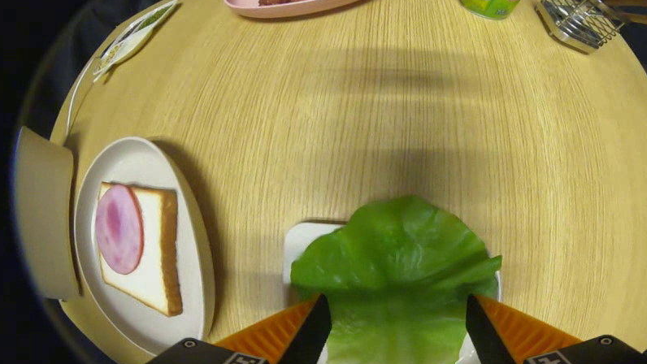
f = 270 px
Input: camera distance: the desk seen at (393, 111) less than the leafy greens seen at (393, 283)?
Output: no
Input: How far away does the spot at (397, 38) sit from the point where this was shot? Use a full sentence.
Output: The spot at (397, 38) lies at roughly 21.0 centimetres from the camera.
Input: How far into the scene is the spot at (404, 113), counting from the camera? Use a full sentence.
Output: The range from the camera to the spot at (404, 113) is 18.7 centimetres.
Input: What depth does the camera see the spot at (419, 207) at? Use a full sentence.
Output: Measured from the camera, the spot at (419, 207) is 15.2 centimetres away.
